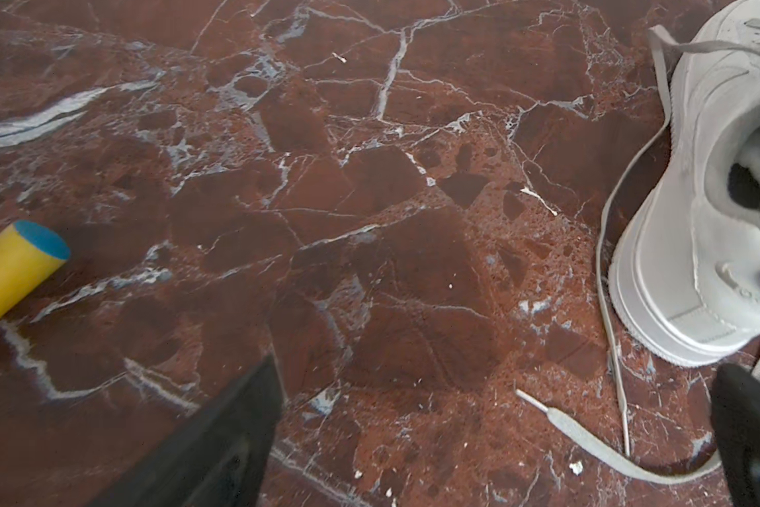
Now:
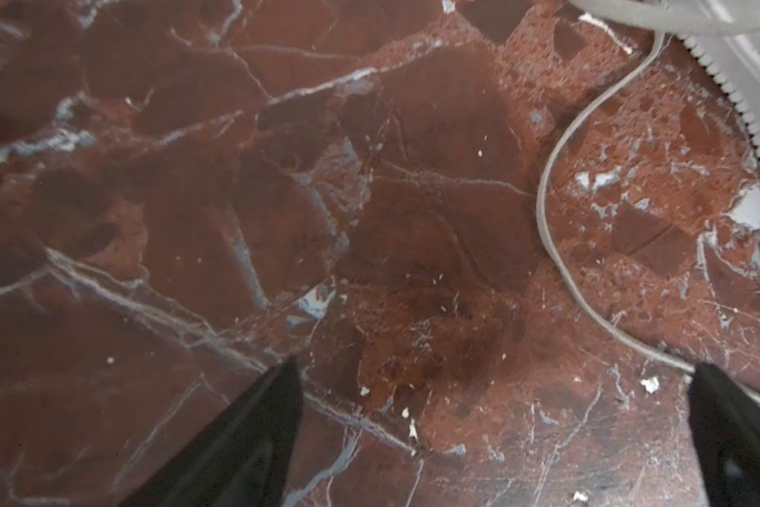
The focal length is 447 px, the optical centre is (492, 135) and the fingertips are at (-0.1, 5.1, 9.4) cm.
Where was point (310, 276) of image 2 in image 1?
[322, 380]
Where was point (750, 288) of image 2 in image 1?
[647, 389]
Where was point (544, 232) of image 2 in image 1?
[496, 346]
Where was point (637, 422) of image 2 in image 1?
[567, 499]
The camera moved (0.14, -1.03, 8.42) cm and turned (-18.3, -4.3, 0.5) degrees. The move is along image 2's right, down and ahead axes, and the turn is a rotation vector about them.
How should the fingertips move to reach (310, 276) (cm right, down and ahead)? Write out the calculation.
Match in image 1: (322, 380)
Lens distortion: small
With the camera's turn undone = (322, 380) rotated by (18.3, 4.3, -0.5) degrees = (377, 215)
Shift in x = 377 - 310 = 67 px
Pixels from centre = 377 - 492 = -115 px
Depth = (focal length · move right - pixels from centre · move ahead) / shift = (447 · 0.14 - (-115) · 8.42) / 67 = (62.58 - (-968.3)) / 67 = 1030.88 / 67 = 15.4 cm
Right of the camera ≈ -6.3 cm
Down from the camera ≈ 4.5 cm
From the fingertips = (right, down, depth) - fingertips = (-6.3, 4.5, 15.4) - (-0.1, 5.1, 9.4) = (-6.2, -0.6, 6.0) cm
Between the fingers? no
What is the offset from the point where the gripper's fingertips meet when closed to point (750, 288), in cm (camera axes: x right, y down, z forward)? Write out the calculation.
Match in image 1: (647, 389)
Lens distortion: small
With the camera's turn undone = (647, 389) rotated by (18.3, 4.3, -0.5) degrees = (667, 227)
Shift in x = 667 - 750 = -83 px
Pixels from centre = 667 - 492 = 175 px
Depth = (focal length · move right - pixels from centre · move ahead) / shift = (447 · 0.14 - 175 · 8.42) / (-83) = (62.58 - 1473.5) / (-83) = -1410.92 / (-83) = 17.0 cm
Right of the camera ≈ 9.8 cm
Down from the camera ≈ 5.4 cm
From the fingertips = (right, down, depth) - fingertips = (9.8, 5.4, 17.0) - (-0.1, 5.1, 9.4) = (9.9, 0.3, 7.6) cm
Between the fingers? no
